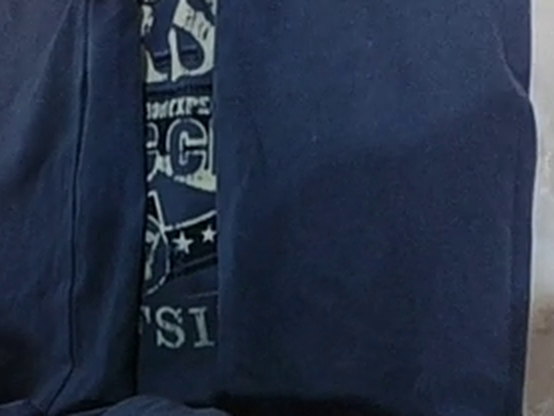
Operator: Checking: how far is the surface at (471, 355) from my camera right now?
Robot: 228 millimeters
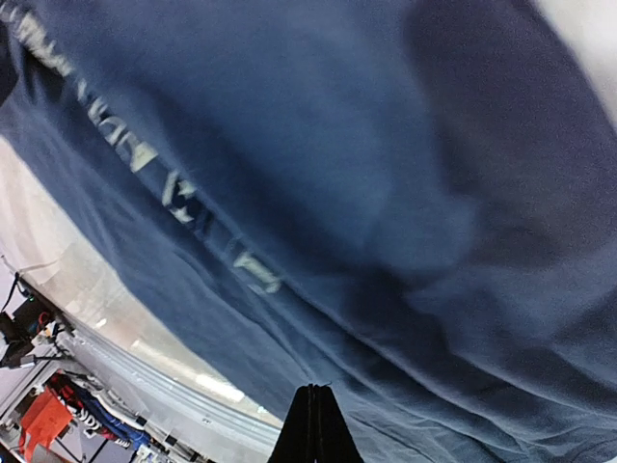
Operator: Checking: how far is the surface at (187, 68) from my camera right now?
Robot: 87 millimeters
